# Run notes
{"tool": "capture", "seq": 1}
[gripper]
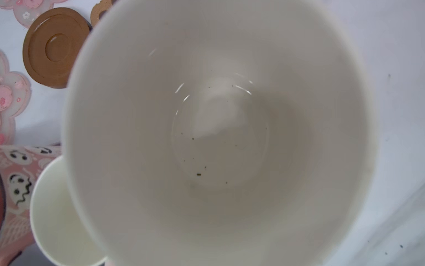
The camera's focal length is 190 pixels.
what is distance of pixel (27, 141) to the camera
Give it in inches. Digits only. 10.5
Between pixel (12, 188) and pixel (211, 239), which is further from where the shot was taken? pixel (12, 188)
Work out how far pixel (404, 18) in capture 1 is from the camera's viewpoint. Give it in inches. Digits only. 8.7
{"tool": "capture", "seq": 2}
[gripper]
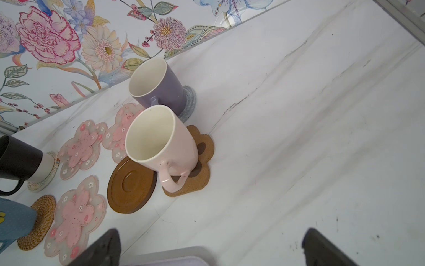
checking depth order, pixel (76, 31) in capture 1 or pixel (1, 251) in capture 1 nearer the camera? pixel (1, 251) in capture 1
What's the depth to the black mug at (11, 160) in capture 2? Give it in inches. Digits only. 15.6
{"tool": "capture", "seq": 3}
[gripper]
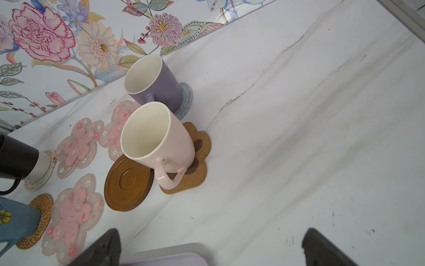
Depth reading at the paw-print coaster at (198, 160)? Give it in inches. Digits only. 12.5
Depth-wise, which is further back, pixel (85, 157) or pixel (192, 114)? pixel (85, 157)
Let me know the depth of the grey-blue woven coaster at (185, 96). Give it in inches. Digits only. 15.5
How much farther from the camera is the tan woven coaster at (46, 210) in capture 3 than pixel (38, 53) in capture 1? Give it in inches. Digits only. 5.6
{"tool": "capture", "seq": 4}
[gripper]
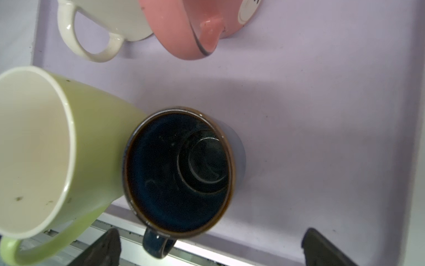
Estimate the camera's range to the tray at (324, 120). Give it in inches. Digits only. 5.8
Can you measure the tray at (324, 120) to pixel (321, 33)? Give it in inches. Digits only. 2.6
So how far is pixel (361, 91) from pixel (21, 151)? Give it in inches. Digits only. 9.6
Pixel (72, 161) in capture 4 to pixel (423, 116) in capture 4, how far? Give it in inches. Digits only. 8.3
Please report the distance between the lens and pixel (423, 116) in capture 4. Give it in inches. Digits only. 5.0
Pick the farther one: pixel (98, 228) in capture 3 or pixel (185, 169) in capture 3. pixel (98, 228) in capture 3
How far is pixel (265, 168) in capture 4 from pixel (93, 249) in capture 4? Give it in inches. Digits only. 5.0
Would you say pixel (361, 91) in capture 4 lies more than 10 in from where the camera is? No.
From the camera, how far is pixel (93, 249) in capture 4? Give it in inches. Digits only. 3.0
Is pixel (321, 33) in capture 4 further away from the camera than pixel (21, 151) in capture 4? Yes.
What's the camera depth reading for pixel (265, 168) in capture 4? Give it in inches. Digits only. 6.3
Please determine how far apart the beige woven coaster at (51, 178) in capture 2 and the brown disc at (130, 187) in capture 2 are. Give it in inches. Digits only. 10.8
